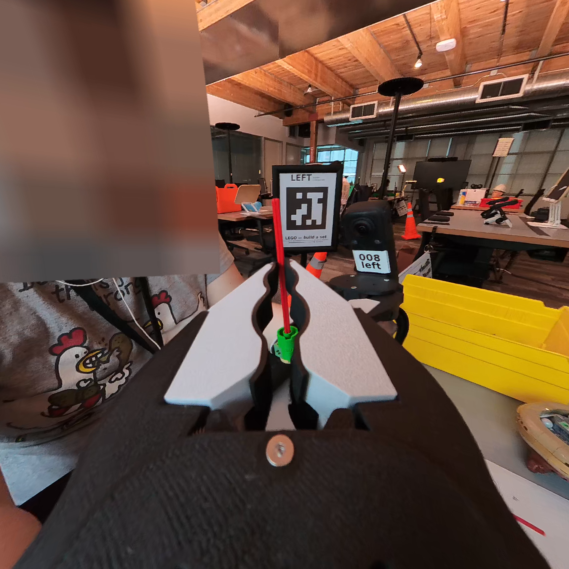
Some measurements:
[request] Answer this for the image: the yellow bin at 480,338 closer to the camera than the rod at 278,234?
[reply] No.
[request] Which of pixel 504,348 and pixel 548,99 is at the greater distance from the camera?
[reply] Pixel 548,99.
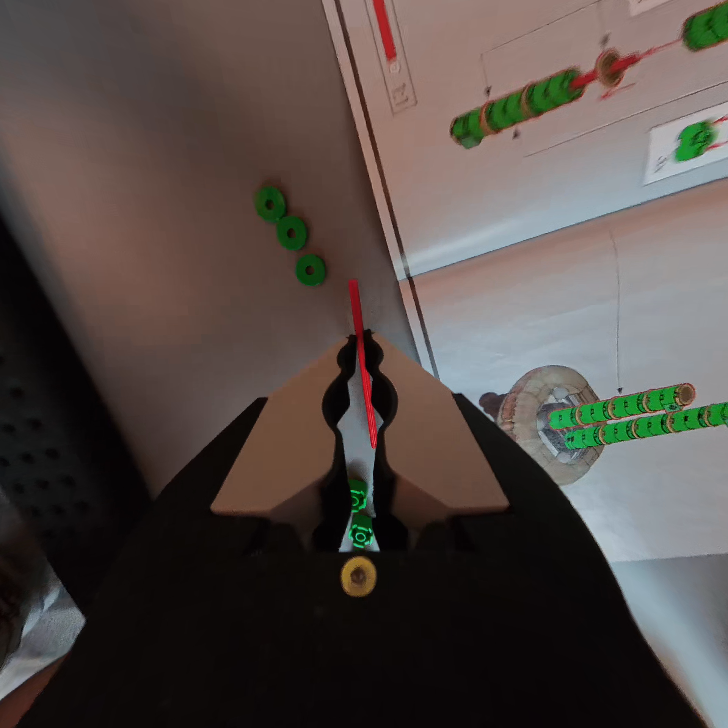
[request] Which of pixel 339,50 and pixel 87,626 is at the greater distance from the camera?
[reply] Pixel 339,50.
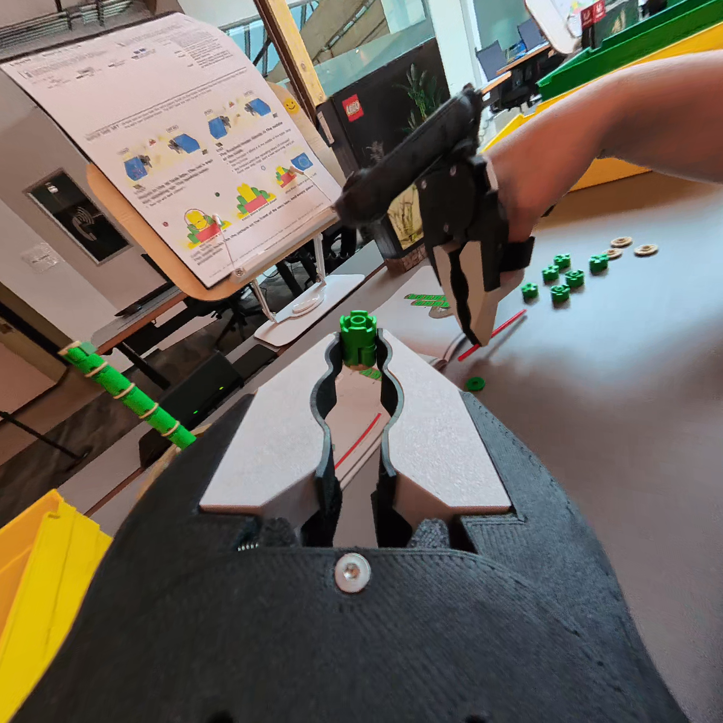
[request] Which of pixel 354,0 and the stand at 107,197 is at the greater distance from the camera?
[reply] Pixel 354,0.
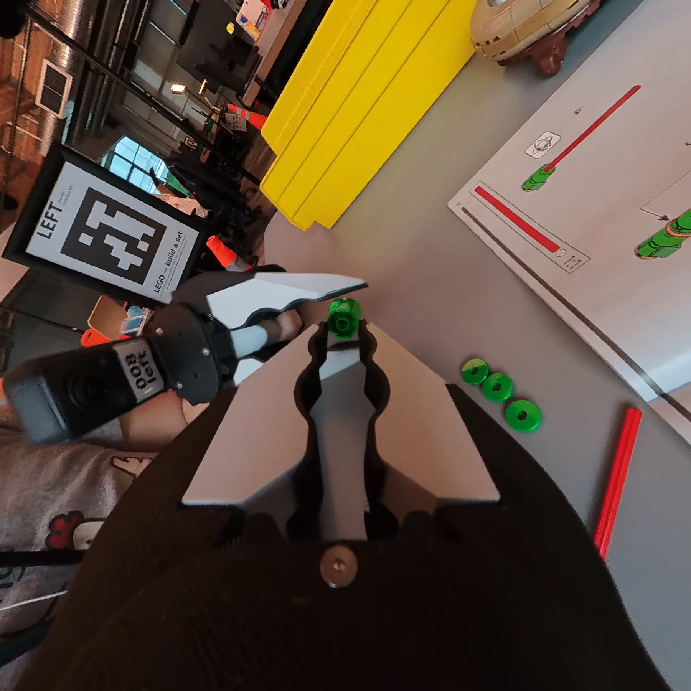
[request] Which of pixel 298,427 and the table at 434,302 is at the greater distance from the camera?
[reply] The table at 434,302.
